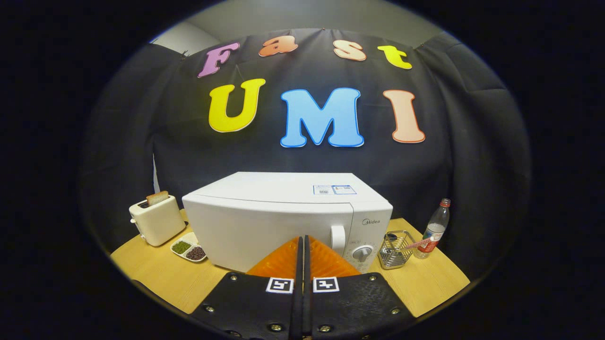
1. which of the point at column 296, row 221 and the point at column 315, row 142 does the camera see from farther away
The point at column 315, row 142
2. What's the as-the-crow-flies distance from the microwave at column 284, row 217 to the point at column 296, row 221?
1.8 cm
3. Can you tell how far the control dial at column 361, row 253 is from the camera?
22.6 cm
4. Between the microwave at column 284, row 217 and the point at column 319, row 136, which is nearer the lens?
The microwave at column 284, row 217
5. What is the distance between the camera and the point at column 357, row 150?
57.9 cm
6. The point at column 282, row 73 is less than 25 cm from camera, true? (Y/N)
N
7. I'd like the distance from the camera to the point at column 395, row 260.
28.0 cm
